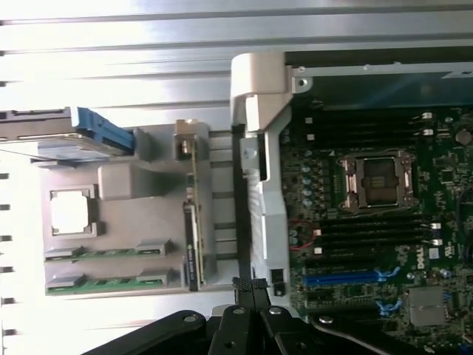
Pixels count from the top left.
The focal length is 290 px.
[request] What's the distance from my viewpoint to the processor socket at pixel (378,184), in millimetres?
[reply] 362mm.
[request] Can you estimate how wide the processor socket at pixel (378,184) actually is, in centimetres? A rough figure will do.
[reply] 8cm.
